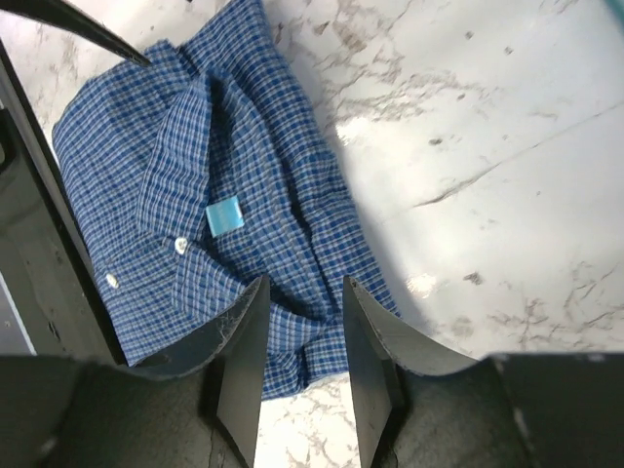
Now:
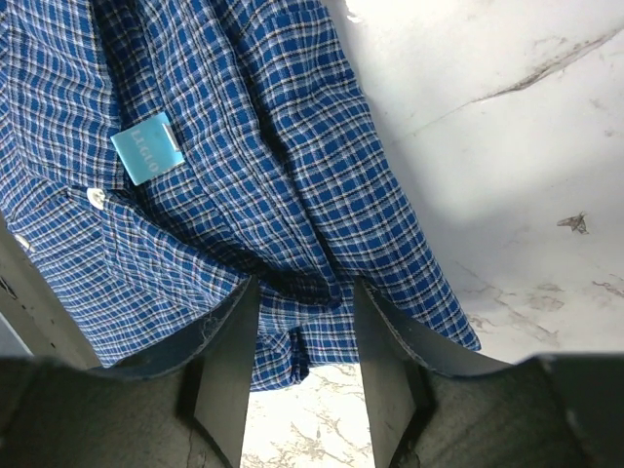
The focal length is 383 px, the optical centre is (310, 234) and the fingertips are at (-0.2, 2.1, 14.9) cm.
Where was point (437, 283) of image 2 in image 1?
[392, 309]
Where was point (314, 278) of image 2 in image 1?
[316, 306]
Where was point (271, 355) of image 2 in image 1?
[282, 371]
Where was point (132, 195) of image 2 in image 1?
[203, 246]
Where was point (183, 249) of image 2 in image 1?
[233, 278]
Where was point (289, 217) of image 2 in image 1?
[304, 260]
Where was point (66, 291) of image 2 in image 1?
[134, 318]
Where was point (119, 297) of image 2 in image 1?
[173, 324]
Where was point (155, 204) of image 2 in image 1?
[220, 252]
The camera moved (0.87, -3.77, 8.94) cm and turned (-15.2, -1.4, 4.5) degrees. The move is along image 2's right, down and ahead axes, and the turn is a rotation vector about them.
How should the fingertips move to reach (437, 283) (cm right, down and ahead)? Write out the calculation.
Match in image 1: (392, 309)
Lens distortion: small
With the camera's turn undone = (392, 309) rotated by (15.2, 1.4, -4.5) degrees = (402, 200)
Shift in y = 200 - 283 = -83 px
Pixels from centre = 200 - 234 = -34 px
Depth = (focal length * move down - pixels from centre * move ahead) / shift = (383 * (-3.77) - (-34) * 8.94) / (-83) = (-1443.91 - (-303.96)) / (-83) = -1139.95 / (-83) = 13.7 cm
Right of the camera = (x - centre x) * depth / focal length = (437 - 310) * 13.7 / 383 = 4.5 cm
Down from the camera = (y - centre y) * depth / focal length = (283 - 234) * 13.7 / 383 = 1.8 cm
From the fingertips = (right, down, depth) - fingertips = (4.5, 1.8, 13.7) - (-0.2, 2.1, 14.9) = (4.7, -0.3, -1.2) cm
Between the fingers? maybe
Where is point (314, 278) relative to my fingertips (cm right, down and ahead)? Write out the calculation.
Match in image 1: (316, 306)
Lens distortion: small
With the camera's turn undone = (316, 306) rotated by (15.2, 1.4, -4.5) degrees = (327, 203)
Shift in y = 203 - 278 = -75 px
Pixels from centre = 203 - 234 = -31 px
Depth = (focal length * move down - pixels from centre * move ahead) / shift = (383 * (-3.77) - (-31) * 8.94) / (-75) = (-1443.91 - (-277.14)) / (-75) = -1166.77 / (-75) = 15.6 cm
Right of the camera = (x - centre x) * depth / focal length = (314 - 310) * 15.6 / 383 = 0.2 cm
Down from the camera = (y - centre y) * depth / focal length = (278 - 234) * 15.6 / 383 = 1.8 cm
From the fingertips = (right, down, depth) - fingertips = (0.2, 1.8, 15.6) - (-0.2, 2.1, 14.9) = (0.4, -0.3, 0.7) cm
Between the fingers? maybe
